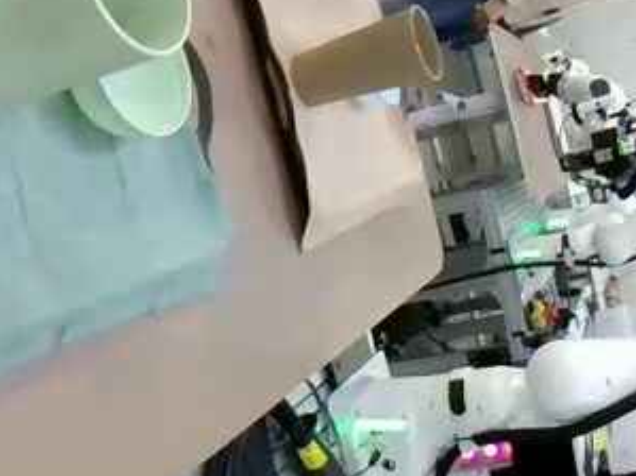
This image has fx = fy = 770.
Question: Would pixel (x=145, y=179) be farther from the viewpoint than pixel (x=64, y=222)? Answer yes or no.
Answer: Yes

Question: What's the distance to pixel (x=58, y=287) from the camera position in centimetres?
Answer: 48.7

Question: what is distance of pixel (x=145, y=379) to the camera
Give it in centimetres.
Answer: 57.2

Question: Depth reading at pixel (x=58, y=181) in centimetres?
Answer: 52.0

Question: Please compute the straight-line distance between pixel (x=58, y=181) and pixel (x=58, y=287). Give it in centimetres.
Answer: 8.0

